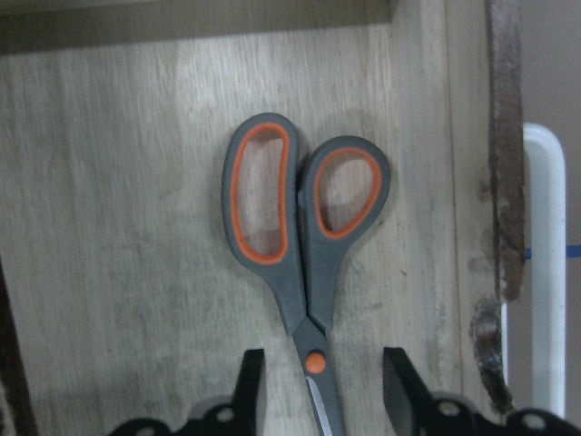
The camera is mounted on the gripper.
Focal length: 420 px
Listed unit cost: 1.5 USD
1. is point (64,340) nearer to camera compared to point (525,141)
Reply YES or NO.
NO
2. For this image, determine the depth of point (193,315). Report lengths in cm.
20.5 centimeters
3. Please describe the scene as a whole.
A pair of scissors with grey handles and orange inner linings rests on a pale wooden surface bounded by raised wooden edges, one of which is worn and dark. Two black gripper fingers extend into view from the bottom, on either side of the blades. Beyond the wooden edge on the right, a white rounded object and a blue line are visible against a greyish surface.
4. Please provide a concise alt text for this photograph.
A pair of grey and orange scissors lies on a pale wooden surface in front of a black two-fingered gripper.
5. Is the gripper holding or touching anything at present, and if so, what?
The gripper's fingers are open and do not appear to be holding anything.
6. Along the viewing direction, how far away is point (106,115), in cm?
19.1 centimeters
7. Say whether the scissors at (305,236) is located less than 10 centimeters from the camera that shot this. Reply YES or NO.
NO
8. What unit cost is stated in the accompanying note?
1.5 USD
